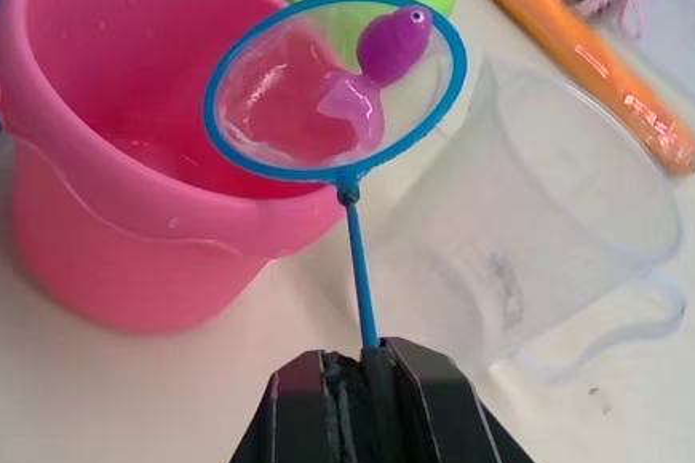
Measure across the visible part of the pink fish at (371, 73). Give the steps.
Physical size ≈ 3.4 cm
Opposite edges: (348, 120), (404, 7)
Size in the image = √((404 - 348)² + (120 - 7)²) = 126 px
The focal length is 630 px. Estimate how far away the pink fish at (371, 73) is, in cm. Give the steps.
Distance from the camera = focal length · physical size / size in the image = 630 · 3.4 / 126 = 17.0 cm
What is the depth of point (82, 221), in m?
0.18
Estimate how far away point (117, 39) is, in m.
0.21
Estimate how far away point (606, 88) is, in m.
0.59
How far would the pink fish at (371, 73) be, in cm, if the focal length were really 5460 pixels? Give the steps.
Distance from the camera = focal length · physical size / size in the image = 5460 · 3.4 / 126 = 147.3 cm
